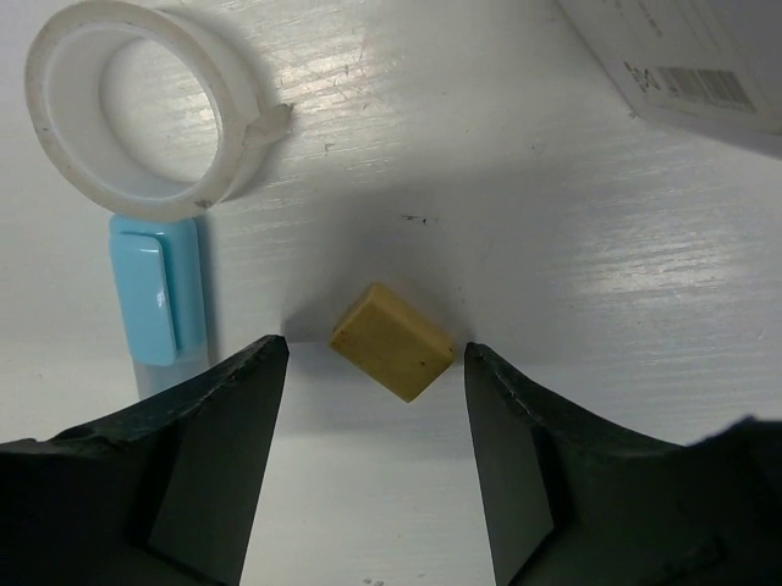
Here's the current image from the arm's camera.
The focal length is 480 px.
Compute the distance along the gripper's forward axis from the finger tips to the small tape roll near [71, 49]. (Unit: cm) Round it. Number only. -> 3
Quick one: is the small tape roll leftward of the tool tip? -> yep
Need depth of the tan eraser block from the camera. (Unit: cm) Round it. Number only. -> 14
